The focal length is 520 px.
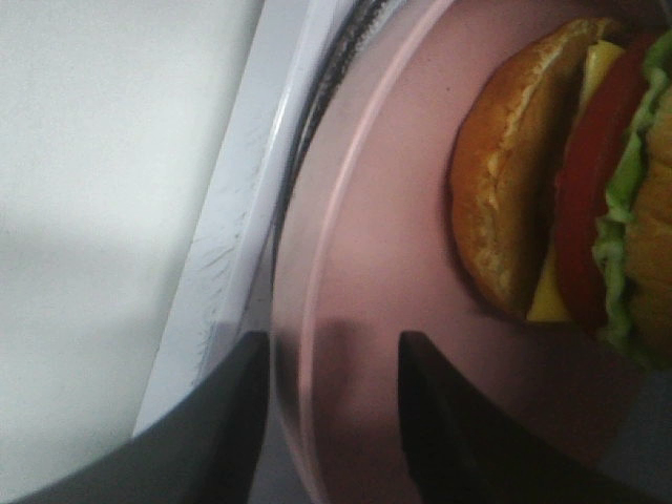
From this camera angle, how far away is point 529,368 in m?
0.220

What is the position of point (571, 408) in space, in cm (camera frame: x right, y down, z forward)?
(10.1, 7.7, 22.9)

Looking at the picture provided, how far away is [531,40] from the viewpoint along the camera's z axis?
6.72 inches

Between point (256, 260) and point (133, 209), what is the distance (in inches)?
2.01

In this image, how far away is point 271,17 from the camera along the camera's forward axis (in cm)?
15.4

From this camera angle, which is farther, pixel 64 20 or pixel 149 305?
pixel 149 305

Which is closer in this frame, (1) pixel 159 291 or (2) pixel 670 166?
(2) pixel 670 166

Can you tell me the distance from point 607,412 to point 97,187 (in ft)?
0.733

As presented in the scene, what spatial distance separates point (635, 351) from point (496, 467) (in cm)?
9.8

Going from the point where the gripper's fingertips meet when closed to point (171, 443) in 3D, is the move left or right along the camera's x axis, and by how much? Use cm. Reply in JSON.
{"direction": "left", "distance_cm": 2.3}

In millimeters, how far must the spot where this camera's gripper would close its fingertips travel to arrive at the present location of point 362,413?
49

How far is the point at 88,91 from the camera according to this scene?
0.500ft

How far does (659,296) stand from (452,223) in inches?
2.45

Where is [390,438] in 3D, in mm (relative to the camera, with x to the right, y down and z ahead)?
(17, 66, 167)

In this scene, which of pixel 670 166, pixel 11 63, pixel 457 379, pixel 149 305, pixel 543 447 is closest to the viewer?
pixel 543 447

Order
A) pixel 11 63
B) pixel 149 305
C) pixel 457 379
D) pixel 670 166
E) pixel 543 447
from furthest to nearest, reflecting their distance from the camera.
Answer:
pixel 149 305, pixel 11 63, pixel 670 166, pixel 457 379, pixel 543 447

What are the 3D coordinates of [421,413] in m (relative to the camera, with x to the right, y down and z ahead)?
(0.017, 0.037, 0.106)

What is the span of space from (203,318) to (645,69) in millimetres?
129

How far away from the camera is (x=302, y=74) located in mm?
140

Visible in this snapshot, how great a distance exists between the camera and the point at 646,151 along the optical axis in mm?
125

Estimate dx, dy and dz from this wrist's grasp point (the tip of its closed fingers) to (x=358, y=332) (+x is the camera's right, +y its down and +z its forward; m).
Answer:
(0.006, -0.001, 0.039)

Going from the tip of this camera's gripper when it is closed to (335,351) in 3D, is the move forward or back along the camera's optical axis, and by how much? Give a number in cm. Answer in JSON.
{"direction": "forward", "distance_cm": 3.3}

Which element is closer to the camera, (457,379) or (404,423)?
(457,379)

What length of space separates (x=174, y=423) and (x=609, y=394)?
0.703ft

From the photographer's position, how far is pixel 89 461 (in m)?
0.172

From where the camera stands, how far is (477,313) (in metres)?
0.196

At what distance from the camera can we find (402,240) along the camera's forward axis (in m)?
0.165
